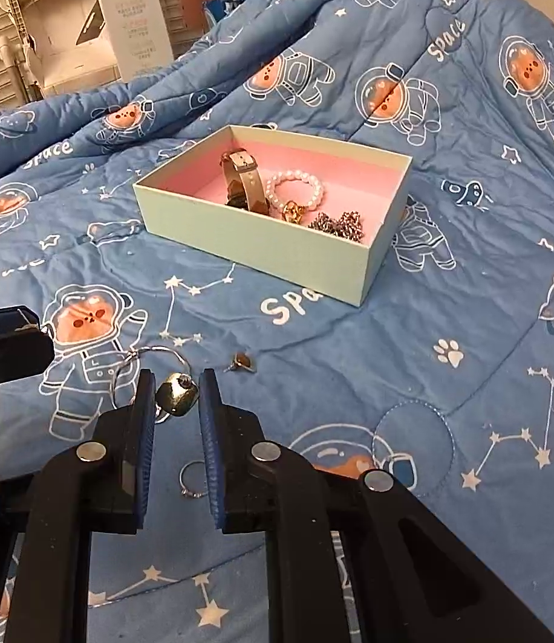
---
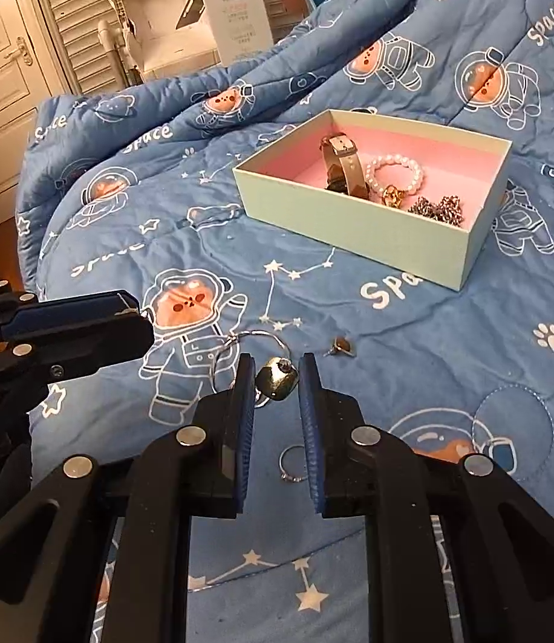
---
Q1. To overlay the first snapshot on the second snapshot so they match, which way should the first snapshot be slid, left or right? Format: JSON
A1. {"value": "right"}

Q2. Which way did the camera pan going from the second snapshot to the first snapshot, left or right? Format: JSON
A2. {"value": "right"}

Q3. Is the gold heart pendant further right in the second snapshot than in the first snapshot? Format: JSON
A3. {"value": "yes"}

